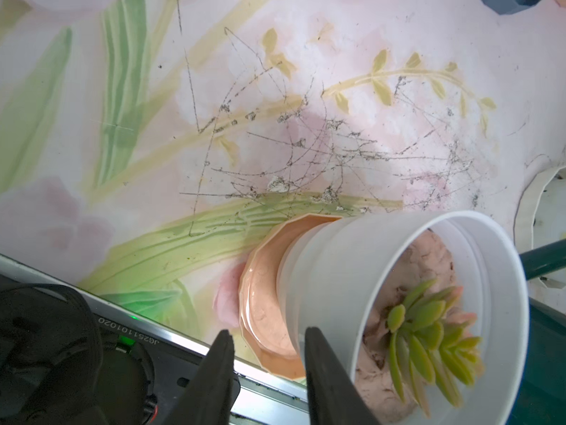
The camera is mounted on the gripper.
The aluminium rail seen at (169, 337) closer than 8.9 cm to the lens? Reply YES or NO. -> NO.
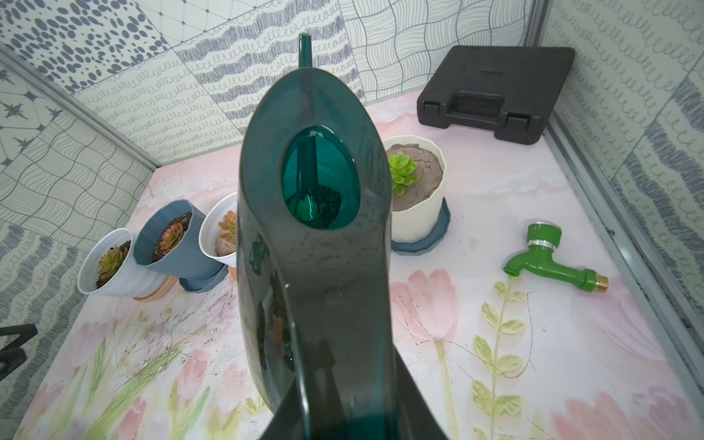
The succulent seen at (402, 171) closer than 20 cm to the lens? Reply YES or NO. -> NO.
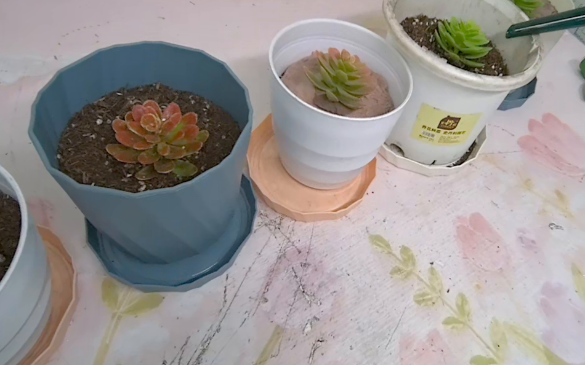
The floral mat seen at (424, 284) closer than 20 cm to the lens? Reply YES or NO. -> NO.
